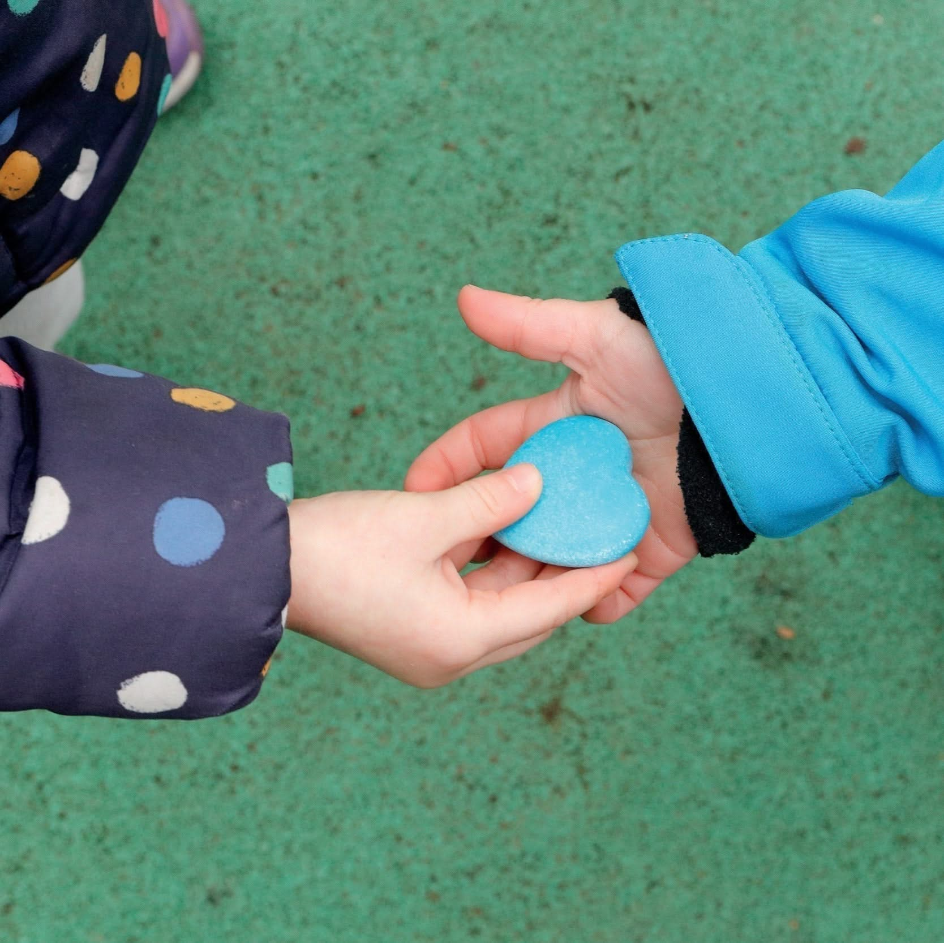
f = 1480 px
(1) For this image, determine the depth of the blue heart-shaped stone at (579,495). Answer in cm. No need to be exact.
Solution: 49
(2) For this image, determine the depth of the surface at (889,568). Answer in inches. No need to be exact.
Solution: 25
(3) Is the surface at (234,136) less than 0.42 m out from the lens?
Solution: no
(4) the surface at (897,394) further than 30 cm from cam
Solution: yes
